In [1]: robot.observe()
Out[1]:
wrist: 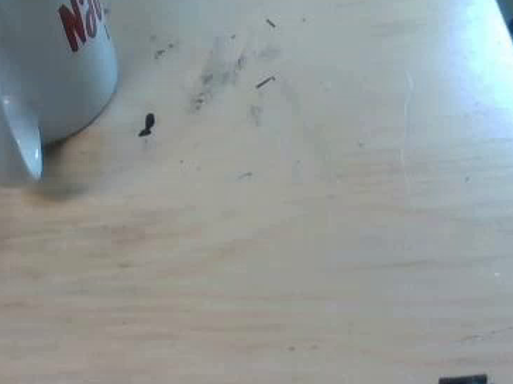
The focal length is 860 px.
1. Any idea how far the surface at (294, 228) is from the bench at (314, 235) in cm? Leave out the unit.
0.9
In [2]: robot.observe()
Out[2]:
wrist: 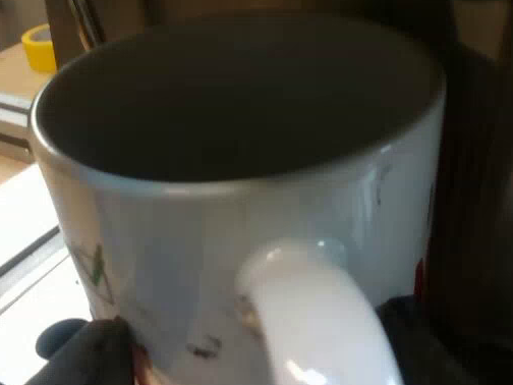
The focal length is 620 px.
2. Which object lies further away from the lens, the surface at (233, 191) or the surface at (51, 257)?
surface at (51, 257)
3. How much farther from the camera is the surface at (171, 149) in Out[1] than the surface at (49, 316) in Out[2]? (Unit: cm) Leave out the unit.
15.8
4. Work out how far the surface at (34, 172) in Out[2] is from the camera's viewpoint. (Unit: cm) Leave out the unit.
30.5
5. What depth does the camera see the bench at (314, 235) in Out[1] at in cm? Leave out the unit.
33.5
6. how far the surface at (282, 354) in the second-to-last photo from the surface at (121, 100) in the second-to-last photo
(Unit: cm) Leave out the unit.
14.7
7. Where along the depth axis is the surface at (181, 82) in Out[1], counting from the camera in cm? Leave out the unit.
39.1
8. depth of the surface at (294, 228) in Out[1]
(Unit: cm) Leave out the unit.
33.8
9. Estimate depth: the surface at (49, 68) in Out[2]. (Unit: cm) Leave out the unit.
53.9
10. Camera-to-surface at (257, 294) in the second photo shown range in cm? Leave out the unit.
10.4
